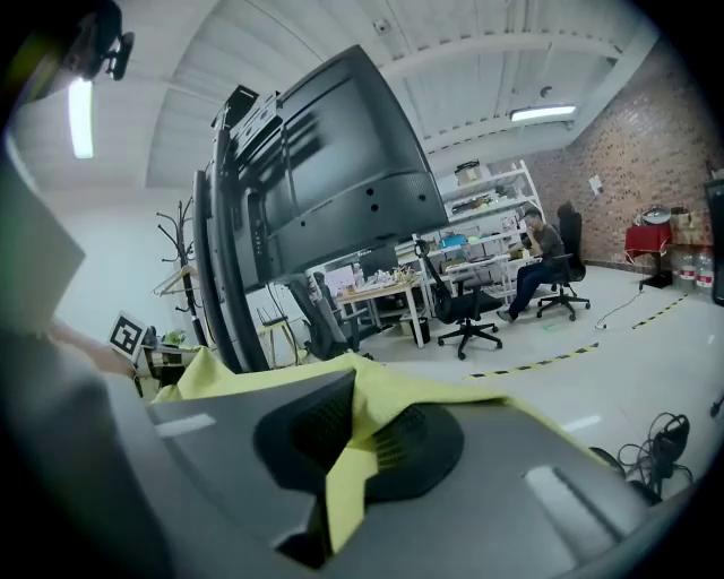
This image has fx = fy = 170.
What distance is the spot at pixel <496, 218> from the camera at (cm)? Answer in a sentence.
Looking through the camera, the spot at pixel <496, 218> is about 284.7 cm away.
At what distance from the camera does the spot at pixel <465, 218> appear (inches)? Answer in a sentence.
Looking through the camera, the spot at pixel <465, 218> is about 94.0 in away.
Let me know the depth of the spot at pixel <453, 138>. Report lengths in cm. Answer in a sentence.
From the viewpoint of this photo, the spot at pixel <453, 138> is 212.0 cm away.
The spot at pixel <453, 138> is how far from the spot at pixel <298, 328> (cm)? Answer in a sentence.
The direct distance between the spot at pixel <298, 328> and the spot at pixel <453, 138> works out to 394.8 cm.
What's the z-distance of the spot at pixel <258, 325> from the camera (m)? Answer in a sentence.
The spot at pixel <258, 325> has a depth from the camera of 1.760 m.
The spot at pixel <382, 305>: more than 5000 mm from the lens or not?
no
